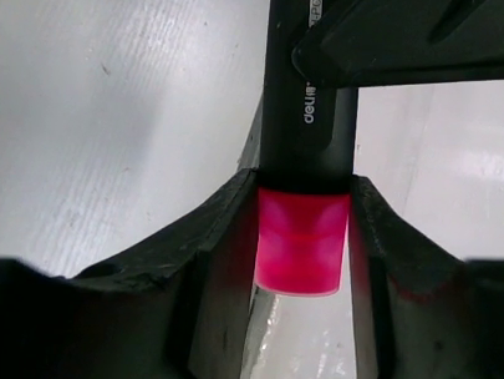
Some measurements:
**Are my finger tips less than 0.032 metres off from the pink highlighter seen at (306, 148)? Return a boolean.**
true

